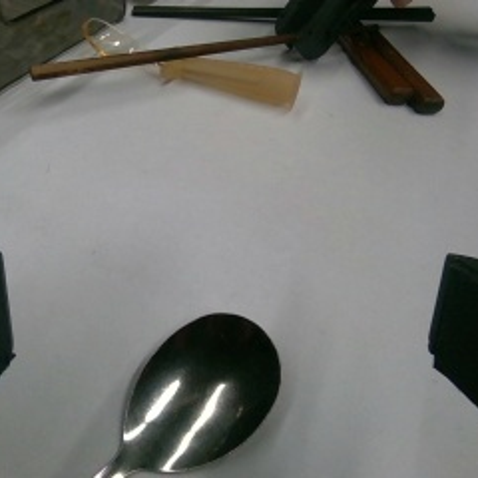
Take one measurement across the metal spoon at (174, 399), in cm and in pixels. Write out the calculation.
Physical size ~ 3.5 cm
Edges: (140, 367), (229, 449)
Size in the image = sqrt((229 - 140)**2 + (449 - 367)**2) = 121 px
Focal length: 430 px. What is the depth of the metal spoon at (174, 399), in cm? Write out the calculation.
Distance from the camera = focal length * physical size / size in the image = 430 * 3.5 / 121 = 12.4 cm
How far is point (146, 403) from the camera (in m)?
0.128
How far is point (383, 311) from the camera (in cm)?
16.7
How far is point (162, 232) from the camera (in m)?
0.179
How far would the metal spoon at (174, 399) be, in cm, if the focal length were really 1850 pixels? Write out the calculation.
Distance from the camera = focal length * physical size / size in the image = 1850 * 3.5 / 121 = 53.5 cm
